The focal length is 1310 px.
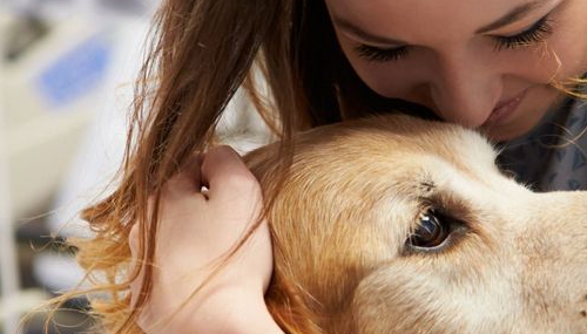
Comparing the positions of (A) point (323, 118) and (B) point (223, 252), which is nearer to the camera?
(B) point (223, 252)

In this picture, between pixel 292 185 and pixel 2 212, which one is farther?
pixel 2 212

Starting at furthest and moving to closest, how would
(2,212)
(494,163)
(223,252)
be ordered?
(2,212) > (494,163) > (223,252)

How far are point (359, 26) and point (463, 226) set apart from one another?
20 cm

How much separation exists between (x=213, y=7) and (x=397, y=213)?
24cm

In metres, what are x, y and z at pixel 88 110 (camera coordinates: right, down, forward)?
(-0.58, -0.16, 3.76)

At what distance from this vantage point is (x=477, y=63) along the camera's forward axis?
110 centimetres

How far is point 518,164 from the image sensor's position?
4.51ft

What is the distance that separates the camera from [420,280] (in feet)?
3.65

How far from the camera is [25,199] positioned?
3.76m

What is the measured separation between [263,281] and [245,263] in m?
0.03

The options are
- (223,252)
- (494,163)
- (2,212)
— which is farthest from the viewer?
(2,212)

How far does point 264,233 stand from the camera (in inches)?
42.6

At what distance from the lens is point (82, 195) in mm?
1345

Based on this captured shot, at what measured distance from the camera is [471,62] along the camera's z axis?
109 centimetres

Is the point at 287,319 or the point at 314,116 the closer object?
the point at 287,319

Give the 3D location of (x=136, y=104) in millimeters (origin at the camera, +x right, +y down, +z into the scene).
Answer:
(-132, -52, 1107)

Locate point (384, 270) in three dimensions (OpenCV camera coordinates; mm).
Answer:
(78, 88, 1108)

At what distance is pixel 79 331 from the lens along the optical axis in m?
2.49

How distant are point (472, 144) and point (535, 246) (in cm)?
13

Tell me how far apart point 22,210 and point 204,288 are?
9.37 feet

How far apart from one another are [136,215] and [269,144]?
182mm

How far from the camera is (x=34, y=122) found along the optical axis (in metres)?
3.74
